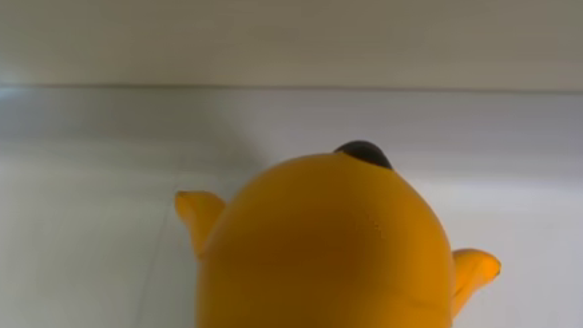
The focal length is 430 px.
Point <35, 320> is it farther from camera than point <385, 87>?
No
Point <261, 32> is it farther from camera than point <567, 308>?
Yes
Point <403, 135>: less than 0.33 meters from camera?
Yes
